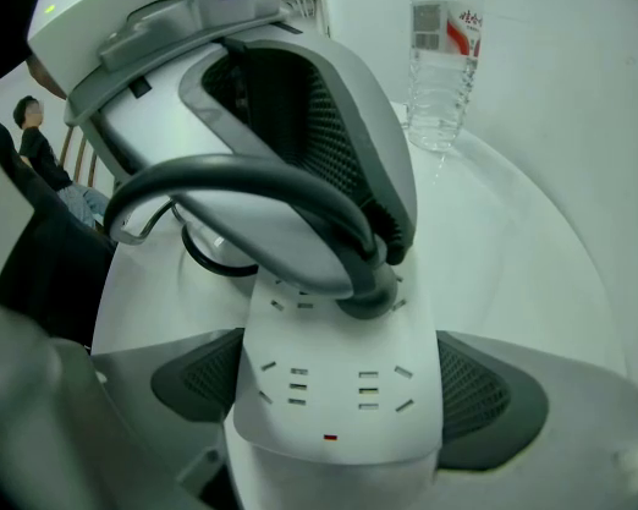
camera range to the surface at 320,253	57 mm.
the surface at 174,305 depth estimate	144 mm.
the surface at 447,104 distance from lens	122 mm.
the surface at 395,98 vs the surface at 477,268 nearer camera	The surface at 477,268.
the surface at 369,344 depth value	76 mm.
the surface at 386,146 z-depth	59 mm.
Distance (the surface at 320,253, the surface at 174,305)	165 mm.
